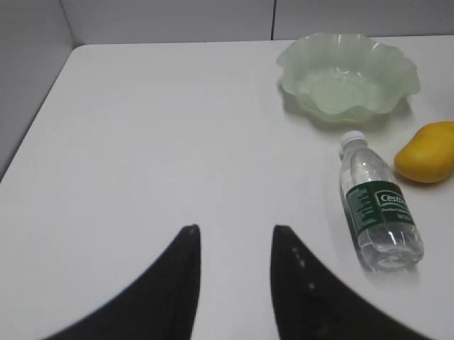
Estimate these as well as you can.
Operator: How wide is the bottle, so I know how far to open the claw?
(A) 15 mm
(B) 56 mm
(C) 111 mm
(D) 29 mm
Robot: B
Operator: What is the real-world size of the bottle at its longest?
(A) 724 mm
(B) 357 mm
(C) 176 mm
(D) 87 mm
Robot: C
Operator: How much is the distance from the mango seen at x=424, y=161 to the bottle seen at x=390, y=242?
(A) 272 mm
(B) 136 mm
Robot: B
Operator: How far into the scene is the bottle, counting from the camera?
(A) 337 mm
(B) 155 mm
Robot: A
